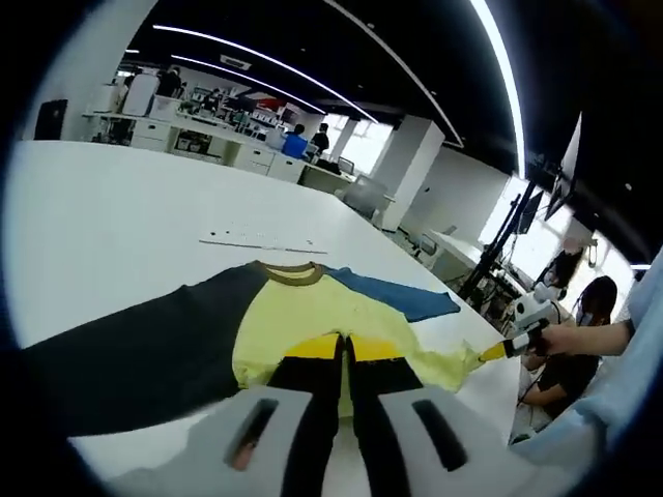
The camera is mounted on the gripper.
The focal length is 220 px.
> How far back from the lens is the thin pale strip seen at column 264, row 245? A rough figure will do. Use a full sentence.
The range from the camera to the thin pale strip seen at column 264, row 245 is 40cm.
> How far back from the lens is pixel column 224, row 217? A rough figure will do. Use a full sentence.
The range from the camera to pixel column 224, row 217 is 42cm.
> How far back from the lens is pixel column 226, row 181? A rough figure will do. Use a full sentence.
The range from the camera to pixel column 226, row 181 is 62cm.
